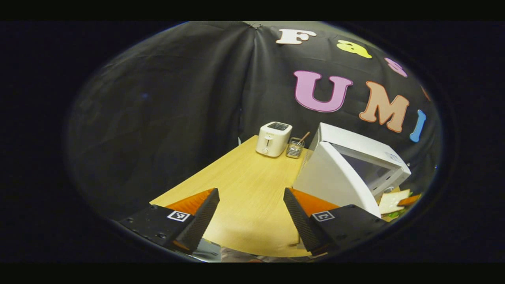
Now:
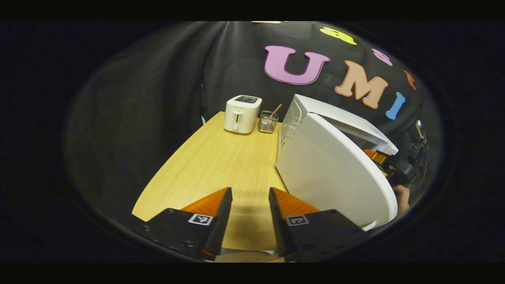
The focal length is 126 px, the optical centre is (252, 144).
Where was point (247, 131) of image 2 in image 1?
[276, 154]
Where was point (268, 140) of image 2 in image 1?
[293, 164]
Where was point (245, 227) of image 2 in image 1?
[249, 232]
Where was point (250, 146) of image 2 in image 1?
[275, 168]
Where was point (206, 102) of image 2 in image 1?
[243, 125]
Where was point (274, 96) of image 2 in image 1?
[303, 123]
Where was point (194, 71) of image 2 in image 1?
[233, 97]
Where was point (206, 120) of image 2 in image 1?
[241, 141]
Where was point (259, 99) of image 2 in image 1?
[289, 126]
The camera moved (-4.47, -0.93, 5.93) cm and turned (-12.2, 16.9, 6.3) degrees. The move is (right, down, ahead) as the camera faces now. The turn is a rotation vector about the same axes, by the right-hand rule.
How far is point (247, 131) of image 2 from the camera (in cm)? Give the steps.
Match in image 1: (276, 154)
Lens distortion: small
With the camera's turn undone = (276, 154) rotated by (12.2, -16.9, -6.3) degrees = (238, 126)
Parallax in x = 238 − 247 = -9 px, too small to triangulate
Estimated depth ≈ 51.4 cm
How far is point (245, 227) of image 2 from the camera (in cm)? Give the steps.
Match in image 1: (249, 232)
Lens distortion: too large to triangulate
Estimated depth ≈ 22.2 cm
